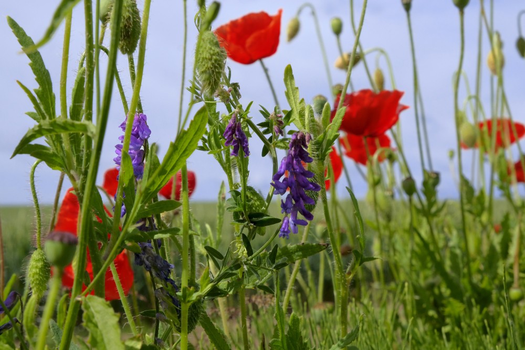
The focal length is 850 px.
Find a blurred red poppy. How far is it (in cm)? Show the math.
Location: (119, 261)
Endpoints: (62, 201), (118, 298)
Apparent size = sqrt((118 - 62)^2 + (298 - 201)^2) = 112 px
Real size ≈ 6.1 cm
Depth = focal length * real size / apparent size = 850 * 6.1 / 112 = 46.3 cm
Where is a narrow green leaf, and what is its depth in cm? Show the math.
Location: (54, 130)
Endpoints: (16, 146), (90, 122)
Apparent size = sqrt((90 - 16)^2 + (146 - 122)^2) = 78 px
Real size ≈ 2.5 cm
Depth = focal length * real size / apparent size = 850 * 2.5 / 78 = 27.2 cm
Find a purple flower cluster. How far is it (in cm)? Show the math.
Location: (295, 184)
Endpoints: (287, 237), (298, 132)
Apparent size = sqrt((298 - 287)^2 + (237 - 132)^2) = 106 px
Real size ≈ 4.0 cm
Depth = focal length * real size / apparent size = 850 * 4.0 / 106 = 32.1 cm
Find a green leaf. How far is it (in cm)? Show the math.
Location: (37, 69)
Endpoints: (9, 17), (54, 115)
Apparent size = sqrt((54 - 9)^2 + (115 - 17)^2) = 108 px
Real size ≈ 4.0 cm
Depth = focal length * real size / apparent size = 850 * 4.0 / 108 = 31.5 cm
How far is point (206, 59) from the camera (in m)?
0.306
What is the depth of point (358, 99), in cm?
58.3
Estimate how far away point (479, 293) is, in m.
0.614
